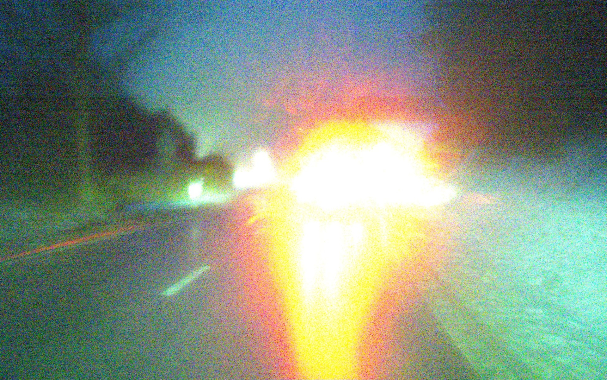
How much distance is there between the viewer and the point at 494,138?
49.2 meters

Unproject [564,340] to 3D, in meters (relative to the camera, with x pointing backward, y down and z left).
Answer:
(-9.17, 1.30, -2.23)

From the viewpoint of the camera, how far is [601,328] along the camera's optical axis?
11119 mm

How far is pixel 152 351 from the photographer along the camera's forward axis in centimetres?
906

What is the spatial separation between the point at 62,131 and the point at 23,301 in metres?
21.0

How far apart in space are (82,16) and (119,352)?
23073 millimetres

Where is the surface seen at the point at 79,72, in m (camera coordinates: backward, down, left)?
(-29.93, -3.10, 6.13)

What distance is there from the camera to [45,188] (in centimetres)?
3113

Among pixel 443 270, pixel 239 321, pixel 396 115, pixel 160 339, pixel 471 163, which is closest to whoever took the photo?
pixel 160 339

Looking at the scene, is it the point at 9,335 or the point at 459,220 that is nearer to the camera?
the point at 9,335

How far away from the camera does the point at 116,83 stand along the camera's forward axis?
117 ft

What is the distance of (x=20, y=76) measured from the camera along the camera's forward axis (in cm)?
3085

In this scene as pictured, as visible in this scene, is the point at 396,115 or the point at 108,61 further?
the point at 396,115

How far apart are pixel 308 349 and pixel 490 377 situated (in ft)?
5.50

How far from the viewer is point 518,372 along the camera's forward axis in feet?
26.7

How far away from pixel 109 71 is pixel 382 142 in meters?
40.1

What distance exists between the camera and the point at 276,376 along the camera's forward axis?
8.12 metres

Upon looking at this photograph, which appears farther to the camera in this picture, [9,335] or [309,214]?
[309,214]

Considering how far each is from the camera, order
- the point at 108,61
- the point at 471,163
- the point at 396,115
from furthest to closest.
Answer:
the point at 396,115
the point at 471,163
the point at 108,61

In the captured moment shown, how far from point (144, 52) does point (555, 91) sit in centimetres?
1383

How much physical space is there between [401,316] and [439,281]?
10.7 feet

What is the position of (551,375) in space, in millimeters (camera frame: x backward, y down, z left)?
(-7560, 1309, -1748)

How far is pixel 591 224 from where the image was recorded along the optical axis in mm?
17738
